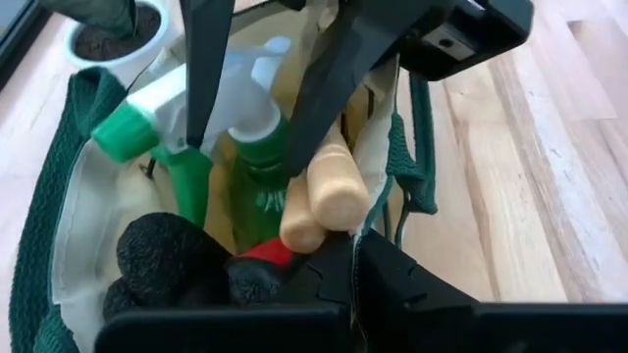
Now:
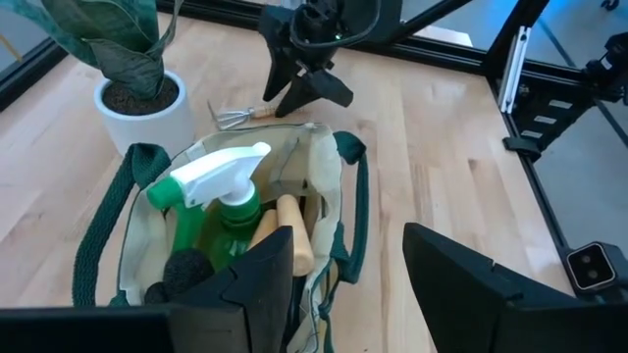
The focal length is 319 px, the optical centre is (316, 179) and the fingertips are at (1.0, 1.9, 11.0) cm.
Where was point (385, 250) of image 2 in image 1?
[470, 165]
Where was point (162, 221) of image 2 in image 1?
[145, 181]
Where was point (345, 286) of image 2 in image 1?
[420, 218]
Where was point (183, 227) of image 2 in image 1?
[179, 186]
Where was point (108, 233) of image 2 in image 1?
[58, 217]
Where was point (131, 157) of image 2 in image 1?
[72, 94]
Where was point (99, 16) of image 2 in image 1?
out of view
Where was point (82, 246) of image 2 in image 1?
[23, 243]
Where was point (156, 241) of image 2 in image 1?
[134, 213]
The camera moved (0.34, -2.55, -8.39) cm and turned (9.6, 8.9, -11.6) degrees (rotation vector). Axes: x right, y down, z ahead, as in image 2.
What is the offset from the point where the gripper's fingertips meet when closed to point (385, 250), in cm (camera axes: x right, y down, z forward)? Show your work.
Same point in image 1: (470, 165)
Lens distortion: small
Corrected for the turn = (470, 165) rotated by (-9.6, -8.9, 11.6) degrees = (409, 243)
Shift in x = 409 − 385 = 24 px
Pixels from centre = 409 − 316 = 93 px
Depth = (focal length × move right − pixels from centre × move ahead) ÷ shift = (319 × 0.34 − 93 × (-8.39)) ÷ 24 = (108.46 − (-780.27)) ÷ 24 = 888.73 ÷ 24 = 37.0 cm
Right of the camera = (x − centre x) × depth ÷ focal length = (385 − 316) × 37.0 ÷ 319 = 8.0 cm
Down from the camera = (y − centre y) × depth ÷ focal length = (250 − 179) × 37.0 ÷ 319 = 8.2 cm
Offset = (right, down, depth) − fingertips = (8.0, 8.2, 37.0) − (1.0, 1.9, 11.0) = (7.0, 6.3, 26.0) cm
Would closing now pinch that exact spot? no
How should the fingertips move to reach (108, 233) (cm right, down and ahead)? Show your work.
Same point in image 1: (58, 217)
Lens distortion: small
Corrected for the turn = (58, 217) rotated by (-9.6, -8.9, 11.6) degrees = (-53, 214)
Shift in x = -53 − 108 = -161 px
Pixels from centre = -53 − 316 = -369 px
Depth = (focal length × move right − pixels from centre × move ahead) ÷ shift = (319 × 0.34 − (-369) × (-8.39)) ÷ (-161) = (108.46 − 3095.91) ÷ (-161) = -2987.45 ÷ (-161) = 18.6 cm
Right of the camera ≈ -12.3 cm
Down from the camera ≈ 3.2 cm
Offset = (right, down, depth) − fingertips = (-12.3, 3.2, 18.6) − (1.0, 1.9, 11.0) = (-13.3, 1.3, 7.6) cm
Would closing now pinch that exact spot? no
